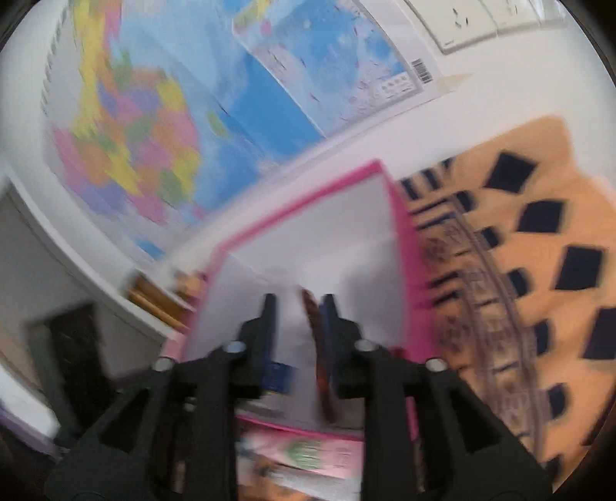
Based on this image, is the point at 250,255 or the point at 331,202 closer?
the point at 331,202

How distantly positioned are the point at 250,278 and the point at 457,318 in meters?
0.332

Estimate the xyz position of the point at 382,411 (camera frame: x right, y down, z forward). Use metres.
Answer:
(0.022, 0.043, 0.046)

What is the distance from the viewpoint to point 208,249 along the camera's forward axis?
49.8cm

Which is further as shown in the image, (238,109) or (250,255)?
(250,255)

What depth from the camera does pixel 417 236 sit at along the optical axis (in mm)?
261

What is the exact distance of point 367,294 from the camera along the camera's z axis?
0.262m

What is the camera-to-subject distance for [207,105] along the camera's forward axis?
0.259m

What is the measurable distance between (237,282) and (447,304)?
316 mm

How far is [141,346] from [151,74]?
151.2cm

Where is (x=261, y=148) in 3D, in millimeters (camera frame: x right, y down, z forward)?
(-49, -123, 294)

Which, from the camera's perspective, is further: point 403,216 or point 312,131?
point 312,131

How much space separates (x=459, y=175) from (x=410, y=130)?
7.6cm

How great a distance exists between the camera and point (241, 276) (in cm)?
39.7

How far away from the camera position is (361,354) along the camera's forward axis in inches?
2.81

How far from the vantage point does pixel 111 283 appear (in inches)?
43.08

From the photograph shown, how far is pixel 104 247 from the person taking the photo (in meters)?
0.716

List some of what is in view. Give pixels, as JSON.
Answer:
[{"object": "comb", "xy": [319, 347]}]
